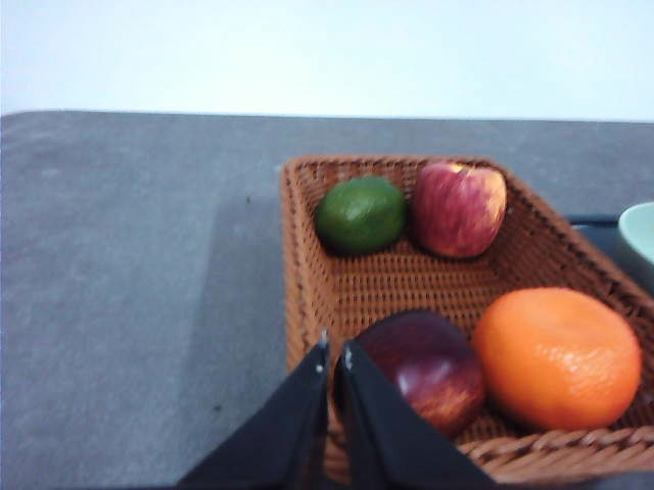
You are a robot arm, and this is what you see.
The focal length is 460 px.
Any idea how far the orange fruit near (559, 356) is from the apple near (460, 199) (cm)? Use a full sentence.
The segment joining the orange fruit near (559, 356) and the apple near (460, 199) has a length of 15 cm.
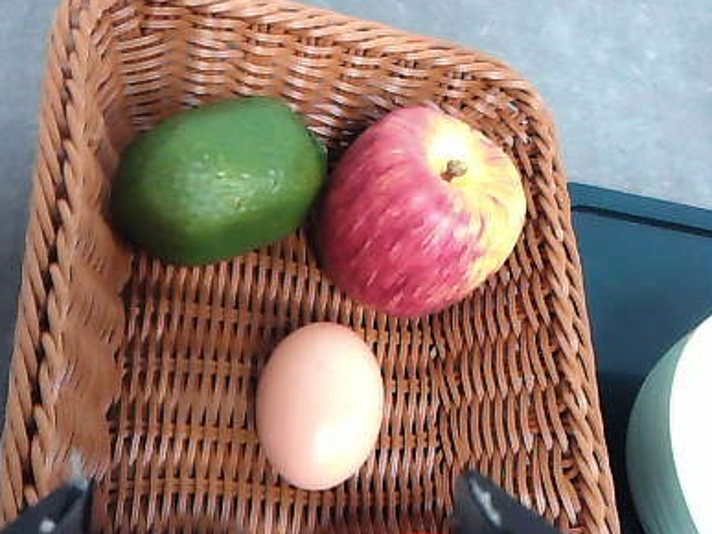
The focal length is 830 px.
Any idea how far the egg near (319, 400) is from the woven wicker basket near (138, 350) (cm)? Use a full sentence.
The segment joining the egg near (319, 400) and the woven wicker basket near (138, 350) has a length of 7 cm.
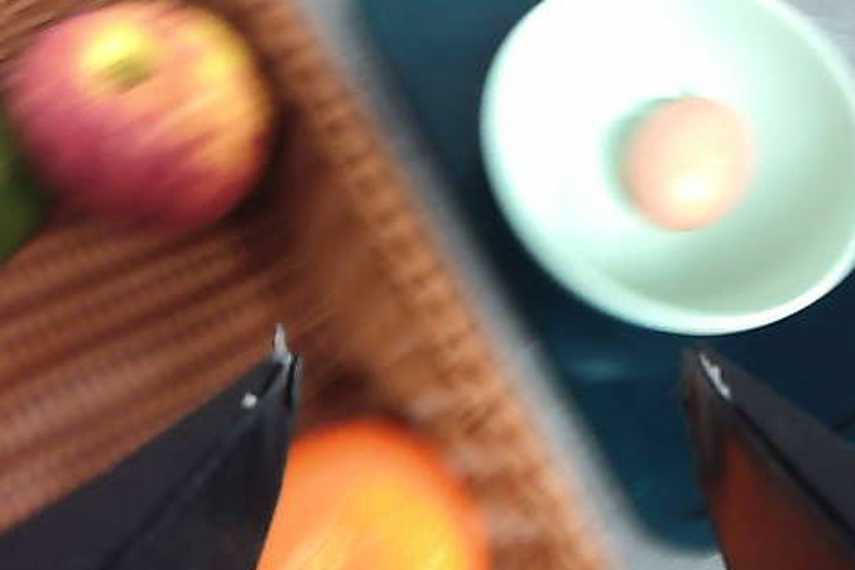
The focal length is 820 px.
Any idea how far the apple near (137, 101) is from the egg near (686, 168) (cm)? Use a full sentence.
The segment joining the apple near (137, 101) and the egg near (686, 168) has a length of 21 cm.
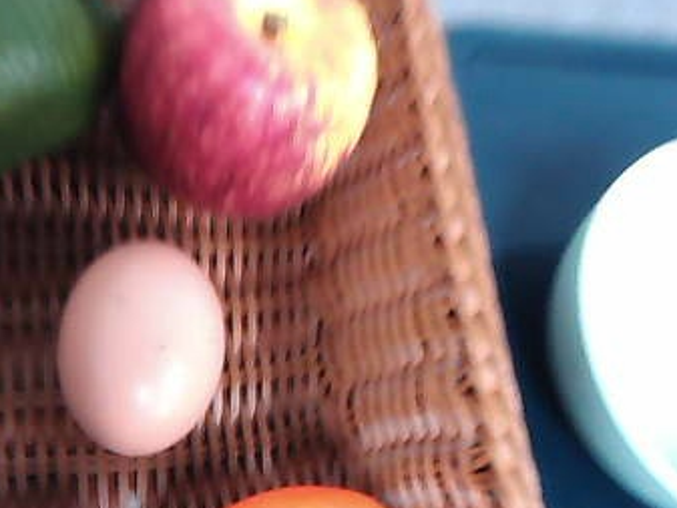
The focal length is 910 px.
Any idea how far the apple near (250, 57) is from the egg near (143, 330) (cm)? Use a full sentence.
The segment joining the apple near (250, 57) and the egg near (143, 330) has a length of 8 cm.
